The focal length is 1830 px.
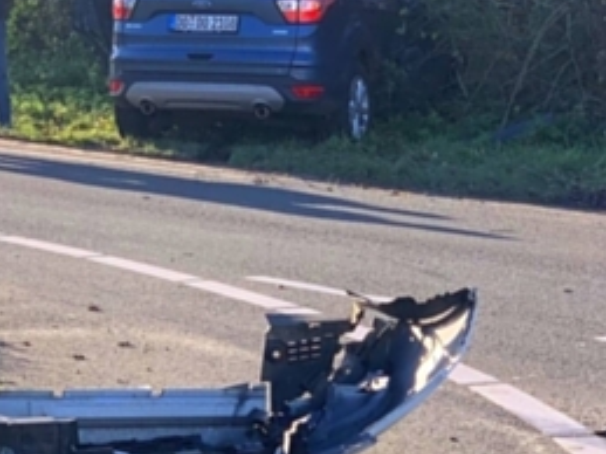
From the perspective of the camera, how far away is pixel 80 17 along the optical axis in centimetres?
1673

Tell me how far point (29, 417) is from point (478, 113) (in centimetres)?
1137

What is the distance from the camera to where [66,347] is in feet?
26.0

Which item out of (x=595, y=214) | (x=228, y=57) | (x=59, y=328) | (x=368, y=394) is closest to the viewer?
(x=368, y=394)

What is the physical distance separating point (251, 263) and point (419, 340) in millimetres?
3794

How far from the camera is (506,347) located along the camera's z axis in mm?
7953

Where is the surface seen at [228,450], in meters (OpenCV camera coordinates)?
(-0.24, 0.71, 5.82)

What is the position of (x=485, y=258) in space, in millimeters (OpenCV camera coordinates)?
(1000, 174, 10119)

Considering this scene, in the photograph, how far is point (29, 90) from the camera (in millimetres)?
19084

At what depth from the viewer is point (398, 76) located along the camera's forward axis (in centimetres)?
1633

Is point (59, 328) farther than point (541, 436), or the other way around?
point (59, 328)

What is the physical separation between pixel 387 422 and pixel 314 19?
8.78 meters

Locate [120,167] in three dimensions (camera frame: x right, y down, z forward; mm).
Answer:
(-1412, -462, 14160)

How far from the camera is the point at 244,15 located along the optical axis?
47.5 feet

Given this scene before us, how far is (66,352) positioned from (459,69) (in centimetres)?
993

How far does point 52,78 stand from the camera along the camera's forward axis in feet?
64.6

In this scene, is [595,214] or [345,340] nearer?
[345,340]

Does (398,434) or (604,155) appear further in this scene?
(604,155)

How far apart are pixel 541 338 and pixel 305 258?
2218mm

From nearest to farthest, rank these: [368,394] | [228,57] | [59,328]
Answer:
[368,394]
[59,328]
[228,57]

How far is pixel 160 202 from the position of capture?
12.2m

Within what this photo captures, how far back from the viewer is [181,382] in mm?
7246

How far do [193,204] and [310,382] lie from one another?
605 cm
